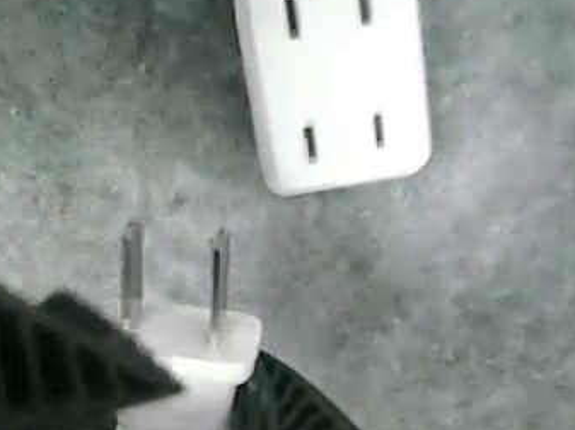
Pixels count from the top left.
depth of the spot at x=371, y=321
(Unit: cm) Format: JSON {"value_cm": 17.4}
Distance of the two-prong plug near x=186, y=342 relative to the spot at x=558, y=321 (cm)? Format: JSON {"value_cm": 10.1}
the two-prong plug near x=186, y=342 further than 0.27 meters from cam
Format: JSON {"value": false}
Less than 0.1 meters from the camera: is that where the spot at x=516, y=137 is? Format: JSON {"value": false}
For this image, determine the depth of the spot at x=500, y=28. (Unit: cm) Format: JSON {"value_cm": 15.0}
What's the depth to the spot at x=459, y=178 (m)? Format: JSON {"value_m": 0.162}
